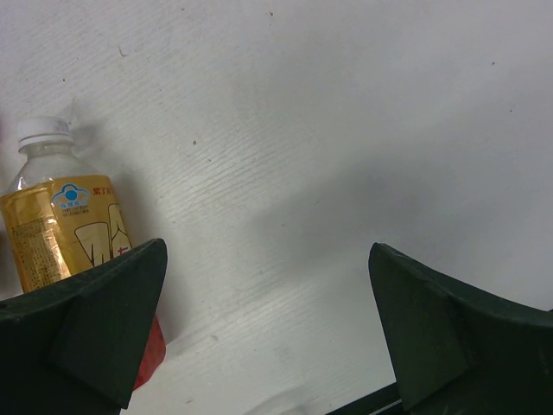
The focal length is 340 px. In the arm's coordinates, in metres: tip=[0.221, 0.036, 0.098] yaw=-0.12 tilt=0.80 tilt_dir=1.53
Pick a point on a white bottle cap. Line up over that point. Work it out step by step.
White bottle cap: at (35, 130)
Spot straight below the gripper: (281, 223)
Offset right in the picture ≈ -0.148 m
Offset up in the picture ≈ 0.061 m
Picture right, in the arm's axes = (cos(yaw), sin(yaw)) = (cos(-0.12), sin(-0.12)) = (0.993, -0.120)
Picture up, in the arm's axes = (-sin(yaw), cos(yaw)) = (0.120, 0.993)
Move = offset right × picture right + offset up × picture up = -0.148 × (0.993, -0.120) + 0.061 × (0.120, 0.993) = (-0.140, 0.078) m
New position = tip + move = (0.221, 0.036) + (-0.140, 0.078) = (0.081, 0.114) m
Distance to move = √((-0.140)² + 0.078²) = 0.160 m
Lined up before the move (within 0.02 m)? 0.160 ≥ 0.02, so no
